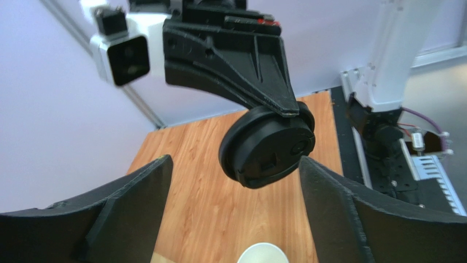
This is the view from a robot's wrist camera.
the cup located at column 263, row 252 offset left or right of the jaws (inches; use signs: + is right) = 1.7
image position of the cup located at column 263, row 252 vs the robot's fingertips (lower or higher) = lower
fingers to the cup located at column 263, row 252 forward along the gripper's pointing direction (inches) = 0.7
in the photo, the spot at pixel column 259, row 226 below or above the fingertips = below
